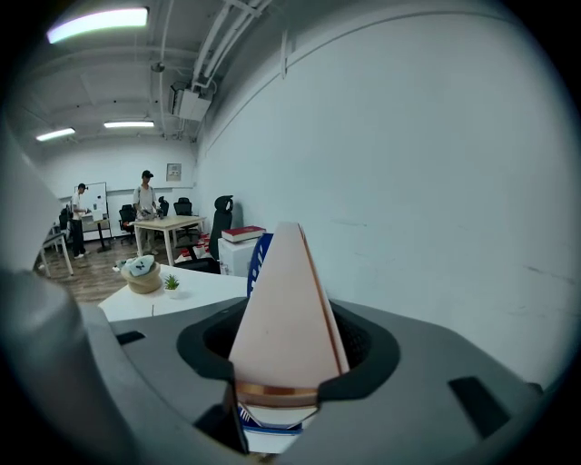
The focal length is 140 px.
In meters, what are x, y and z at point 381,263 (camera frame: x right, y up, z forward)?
(0.357, -0.129, 0.467)

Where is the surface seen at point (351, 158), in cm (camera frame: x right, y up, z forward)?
(26.0, 30.1, 50.8)

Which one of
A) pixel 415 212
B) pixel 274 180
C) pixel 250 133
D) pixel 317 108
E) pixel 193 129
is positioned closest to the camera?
pixel 415 212

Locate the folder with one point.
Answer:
(287, 310)

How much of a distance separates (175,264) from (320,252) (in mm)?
1502

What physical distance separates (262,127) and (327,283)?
119.5cm

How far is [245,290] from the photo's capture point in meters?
0.559

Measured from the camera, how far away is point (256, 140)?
101.4 cm

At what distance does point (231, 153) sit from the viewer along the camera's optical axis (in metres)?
1.450

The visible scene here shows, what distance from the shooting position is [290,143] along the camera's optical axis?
0.748m

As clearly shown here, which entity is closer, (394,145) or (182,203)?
(394,145)

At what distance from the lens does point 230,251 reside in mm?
804

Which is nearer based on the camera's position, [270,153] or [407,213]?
[407,213]

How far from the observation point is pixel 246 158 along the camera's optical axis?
3.815 feet

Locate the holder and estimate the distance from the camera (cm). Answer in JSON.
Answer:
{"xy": [260, 252], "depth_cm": 24.2}

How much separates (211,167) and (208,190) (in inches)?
19.21

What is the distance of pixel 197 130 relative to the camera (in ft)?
9.815

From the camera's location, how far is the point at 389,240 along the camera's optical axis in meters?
0.441

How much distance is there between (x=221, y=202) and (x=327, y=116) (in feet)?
3.730
